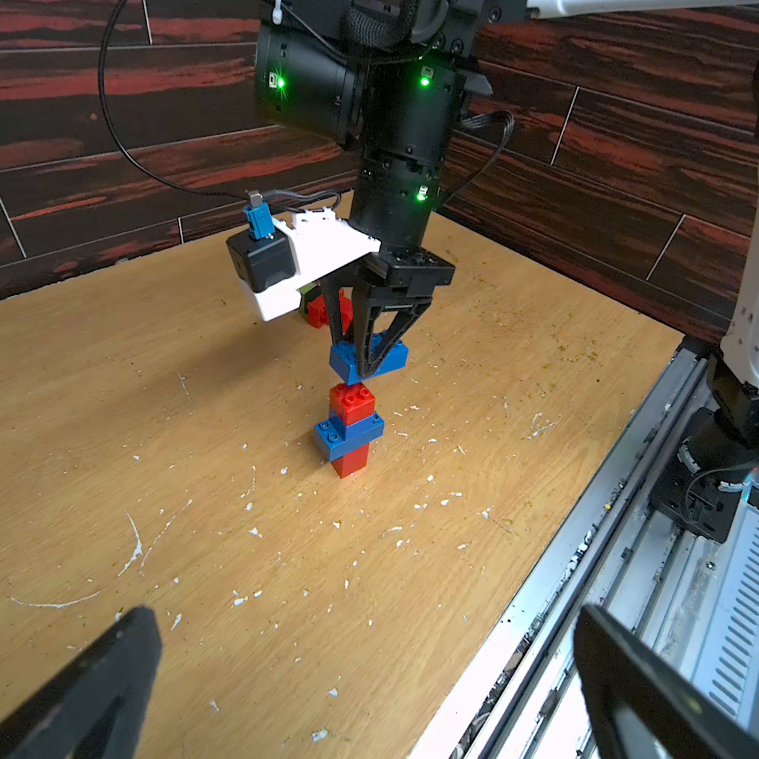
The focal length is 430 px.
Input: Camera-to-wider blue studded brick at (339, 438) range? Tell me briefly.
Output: 15.7 inches.
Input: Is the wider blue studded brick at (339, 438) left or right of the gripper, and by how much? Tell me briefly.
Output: 0.6 inches left, more or less.
